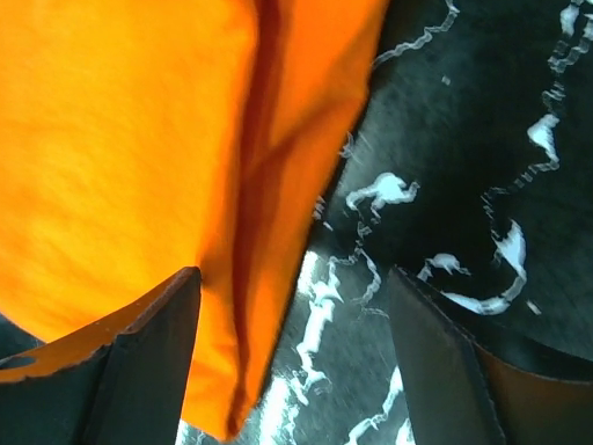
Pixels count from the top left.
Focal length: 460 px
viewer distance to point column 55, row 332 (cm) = 20.0
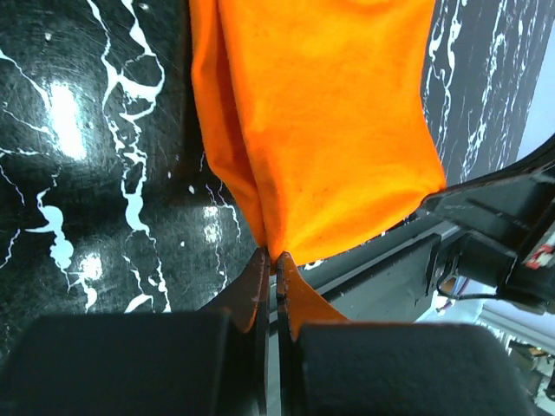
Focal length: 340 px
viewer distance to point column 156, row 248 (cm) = 17.2
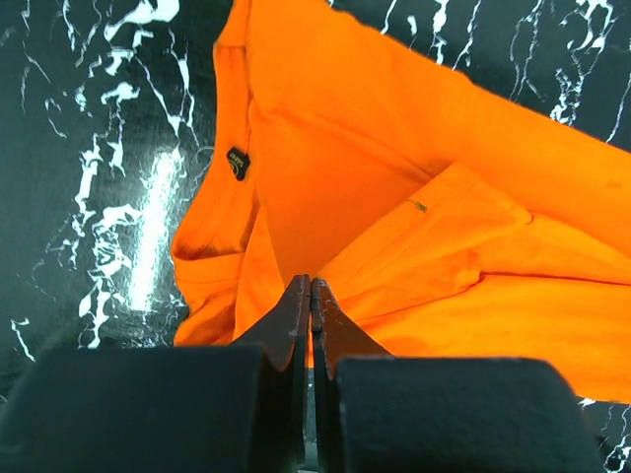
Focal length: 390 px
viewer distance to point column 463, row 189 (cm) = 26.5
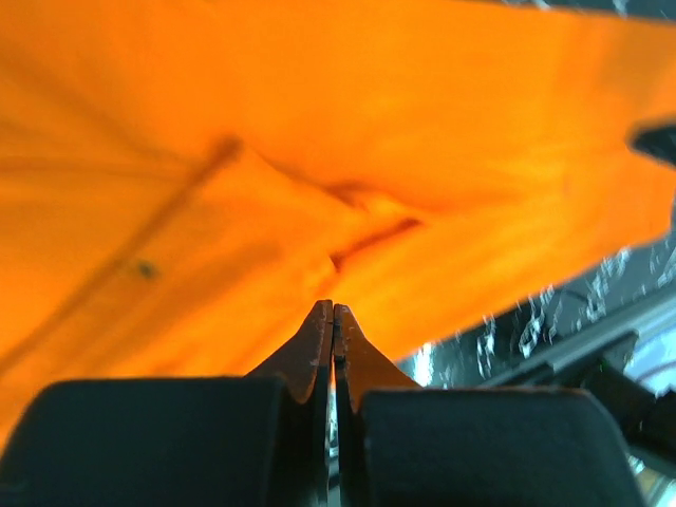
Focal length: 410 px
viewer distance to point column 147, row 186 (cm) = 15.0
